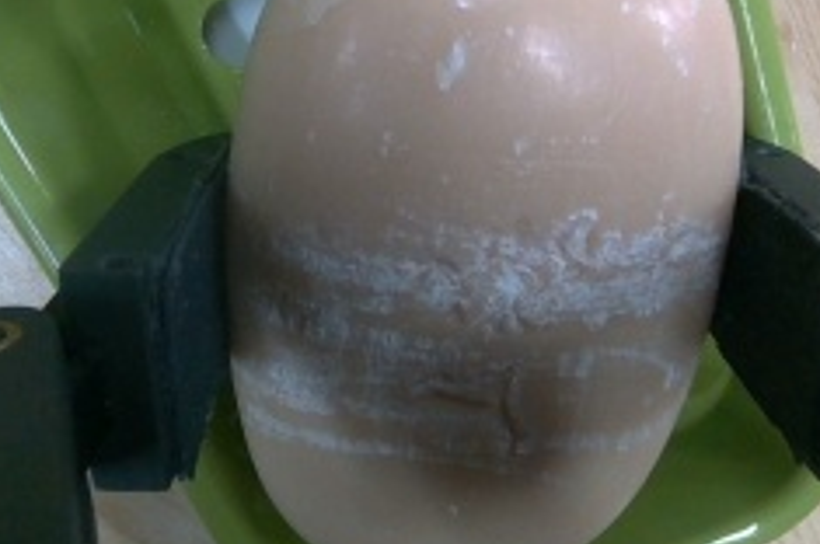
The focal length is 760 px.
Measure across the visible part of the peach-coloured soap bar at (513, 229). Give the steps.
True size ≈ 5.2 cm
Endpoints: (230, 198), (719, 252)
Size in pixels = √((719 − 230)² + (252 − 198)²) = 492 px
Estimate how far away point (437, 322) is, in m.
0.074
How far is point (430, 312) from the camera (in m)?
0.073
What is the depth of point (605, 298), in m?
0.074
